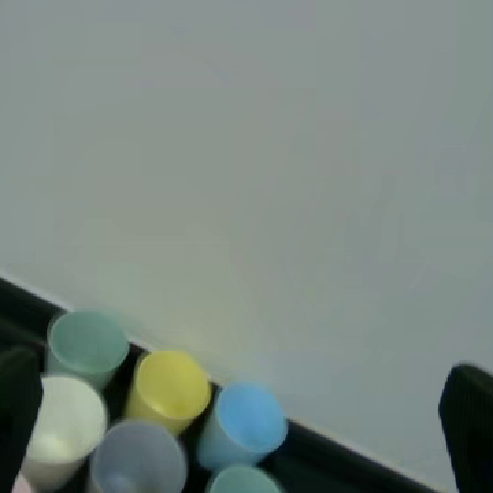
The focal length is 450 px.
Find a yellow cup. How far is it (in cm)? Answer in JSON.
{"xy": [169, 395], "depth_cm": 42.4}
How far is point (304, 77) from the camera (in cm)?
32.3
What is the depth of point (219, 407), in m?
0.43
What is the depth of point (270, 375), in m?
0.46
